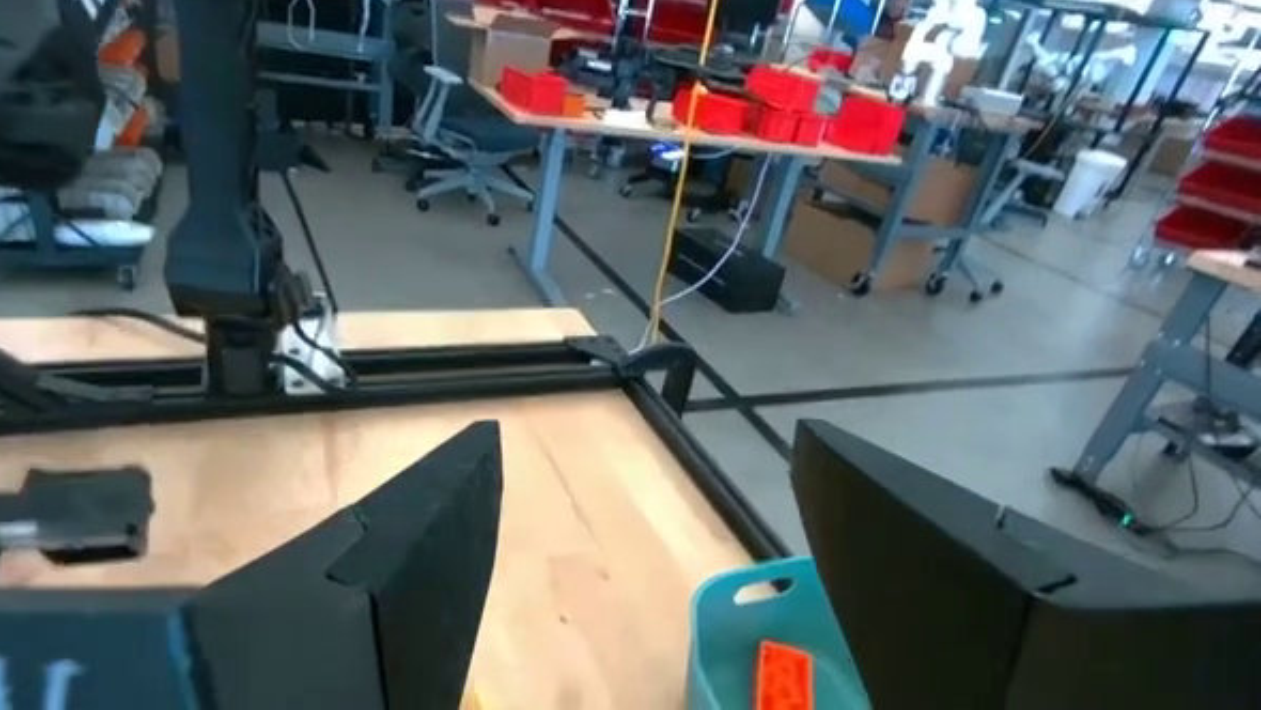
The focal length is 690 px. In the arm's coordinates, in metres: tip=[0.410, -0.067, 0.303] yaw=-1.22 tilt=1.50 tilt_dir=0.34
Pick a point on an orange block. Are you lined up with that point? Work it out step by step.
Orange block: at (783, 664)
Spot straight below the gripper: below the picture
Gap right in the picture ~ 0.159 m
Gap up in the picture ~ 0.201 m
Picture right, in the arm's axes = (cos(yaw), sin(yaw)) = (cos(-1.22), sin(-1.22)) = (0.344, -0.939)
Picture up, in the arm's axes = (-sin(yaw), cos(yaw)) = (0.939, 0.344)
Move = gap right * picture right + gap up * picture up = 0.159 * (0.344, -0.939) + 0.201 * (0.939, 0.344) = (0.243, -0.080) m
Goal = tip + move = (0.410, -0.067) + (0.243, -0.080) = (0.653, -0.147) m
Length of the move = sqrt(0.243**2 + (-0.080)**2) = 0.256 m
Lined up (within 0.02 m)? 0.256 >= 0.02, so no
